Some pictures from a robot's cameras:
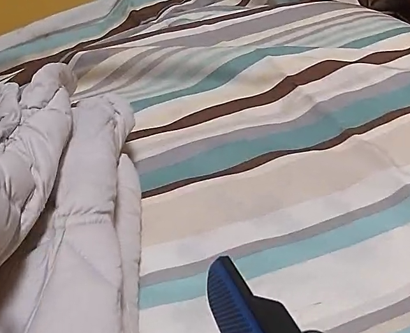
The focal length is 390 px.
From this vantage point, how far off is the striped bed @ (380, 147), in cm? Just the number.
28.2
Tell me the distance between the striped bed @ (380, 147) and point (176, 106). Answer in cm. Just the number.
19.6
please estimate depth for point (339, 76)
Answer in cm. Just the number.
35.6
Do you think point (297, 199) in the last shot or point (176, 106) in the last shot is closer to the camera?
point (297, 199) in the last shot
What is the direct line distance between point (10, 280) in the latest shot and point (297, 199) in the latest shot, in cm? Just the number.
18.2
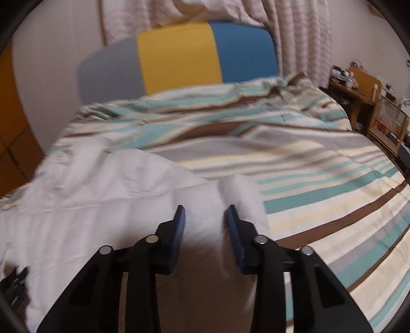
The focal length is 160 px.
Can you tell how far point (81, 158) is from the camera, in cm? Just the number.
19.1
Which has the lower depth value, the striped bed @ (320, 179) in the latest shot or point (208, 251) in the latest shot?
point (208, 251) in the latest shot
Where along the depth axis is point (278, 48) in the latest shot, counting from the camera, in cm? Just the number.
66.5
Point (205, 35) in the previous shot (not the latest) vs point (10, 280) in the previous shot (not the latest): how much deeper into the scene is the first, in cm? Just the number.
31.0
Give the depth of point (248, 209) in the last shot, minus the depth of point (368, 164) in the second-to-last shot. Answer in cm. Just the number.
-15.5
